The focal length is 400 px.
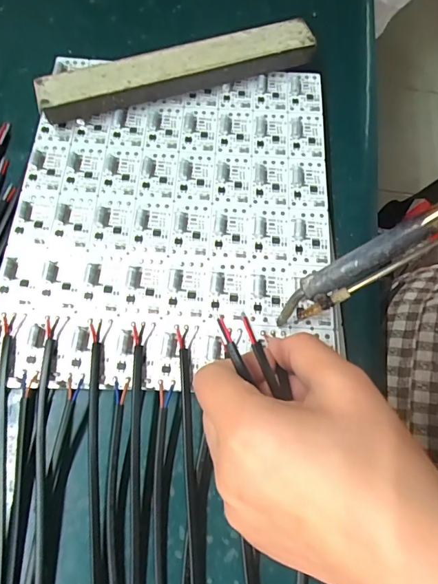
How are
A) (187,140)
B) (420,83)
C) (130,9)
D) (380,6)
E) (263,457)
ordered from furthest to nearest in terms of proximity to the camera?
(420,83) → (380,6) → (130,9) → (187,140) → (263,457)

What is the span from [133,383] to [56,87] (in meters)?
0.202

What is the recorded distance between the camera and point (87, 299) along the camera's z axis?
9.41 inches

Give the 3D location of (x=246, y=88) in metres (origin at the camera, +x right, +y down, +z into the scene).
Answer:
(0.021, -0.155, 0.295)

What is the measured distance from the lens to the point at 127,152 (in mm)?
274

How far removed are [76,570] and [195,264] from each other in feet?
0.575

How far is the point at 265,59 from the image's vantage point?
0.922 feet

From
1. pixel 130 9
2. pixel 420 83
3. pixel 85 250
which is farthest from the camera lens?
pixel 420 83

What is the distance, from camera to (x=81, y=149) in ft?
0.890

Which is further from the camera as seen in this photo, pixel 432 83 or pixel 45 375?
pixel 432 83

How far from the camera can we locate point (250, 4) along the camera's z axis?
51.2 centimetres

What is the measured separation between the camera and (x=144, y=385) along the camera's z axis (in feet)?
0.744

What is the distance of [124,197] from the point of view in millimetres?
261

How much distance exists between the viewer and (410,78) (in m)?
1.192

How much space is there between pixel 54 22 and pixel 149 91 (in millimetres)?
141

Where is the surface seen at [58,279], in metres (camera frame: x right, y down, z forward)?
(-0.100, -0.008, 0.242)

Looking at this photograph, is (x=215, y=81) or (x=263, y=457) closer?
(x=263, y=457)

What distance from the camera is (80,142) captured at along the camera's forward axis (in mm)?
273

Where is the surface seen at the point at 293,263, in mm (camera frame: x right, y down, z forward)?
(47, -19, 254)

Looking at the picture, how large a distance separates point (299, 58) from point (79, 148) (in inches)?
6.90

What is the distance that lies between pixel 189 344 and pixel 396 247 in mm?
122

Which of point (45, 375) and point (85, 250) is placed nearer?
point (45, 375)

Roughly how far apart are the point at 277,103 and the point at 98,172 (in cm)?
14.1
